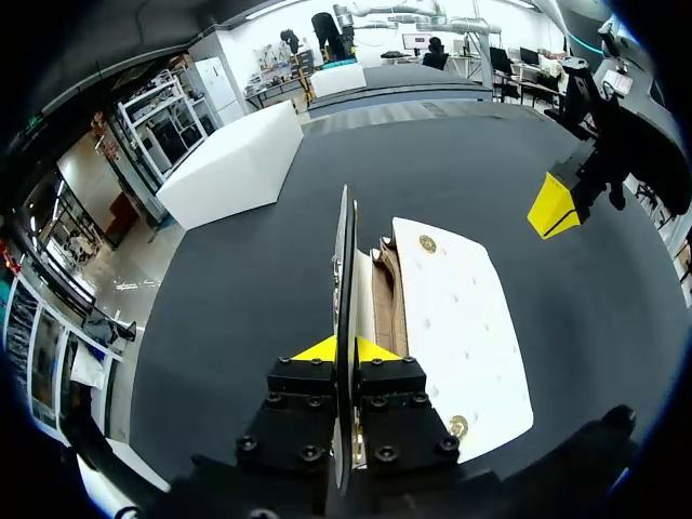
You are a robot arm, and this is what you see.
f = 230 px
depth at pixel (x=333, y=94): 113 cm
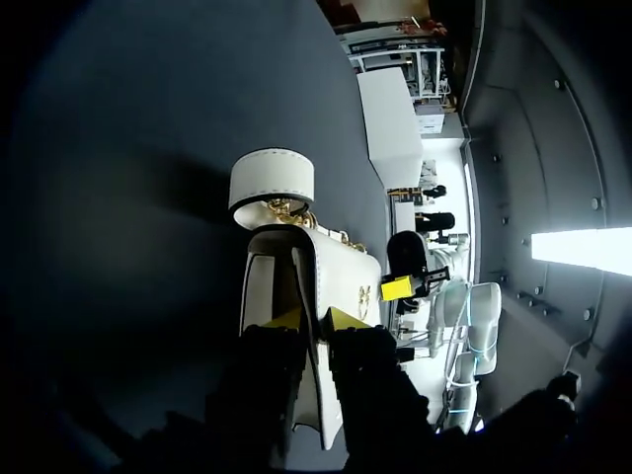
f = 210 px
depth at pixel (x=440, y=311): 38 cm
